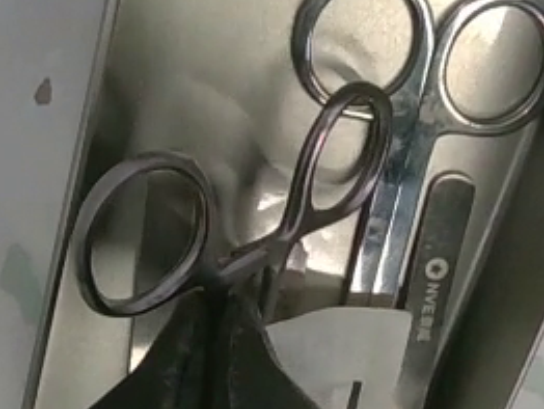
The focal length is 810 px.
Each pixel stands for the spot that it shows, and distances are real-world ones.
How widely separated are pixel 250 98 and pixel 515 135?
0.055 m

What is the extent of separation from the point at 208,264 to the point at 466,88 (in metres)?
0.060

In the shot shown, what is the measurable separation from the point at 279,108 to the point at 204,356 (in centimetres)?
5.6

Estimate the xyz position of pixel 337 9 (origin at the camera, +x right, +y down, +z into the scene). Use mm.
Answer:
(12, -36, 147)

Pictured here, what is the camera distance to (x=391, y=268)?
166mm

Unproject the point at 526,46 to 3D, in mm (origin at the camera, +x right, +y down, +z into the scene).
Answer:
(49, -31, 155)

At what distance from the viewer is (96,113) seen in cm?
15.0

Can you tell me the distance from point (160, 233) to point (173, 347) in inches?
1.86

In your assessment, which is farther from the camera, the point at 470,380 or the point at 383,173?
the point at 470,380

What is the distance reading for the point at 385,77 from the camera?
15.4 centimetres

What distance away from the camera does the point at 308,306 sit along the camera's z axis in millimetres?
169

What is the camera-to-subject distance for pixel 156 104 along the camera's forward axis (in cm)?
15.1

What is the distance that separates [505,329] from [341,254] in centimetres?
4.2

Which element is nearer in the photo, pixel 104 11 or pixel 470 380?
pixel 104 11

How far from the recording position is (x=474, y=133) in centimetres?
16.0

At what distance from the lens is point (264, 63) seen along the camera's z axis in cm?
15.0

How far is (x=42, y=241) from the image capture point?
160mm

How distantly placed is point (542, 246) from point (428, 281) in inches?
0.98

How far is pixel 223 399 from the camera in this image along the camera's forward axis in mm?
97

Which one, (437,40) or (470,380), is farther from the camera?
(470,380)

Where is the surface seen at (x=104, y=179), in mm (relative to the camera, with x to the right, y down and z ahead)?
(-31, -5, 151)
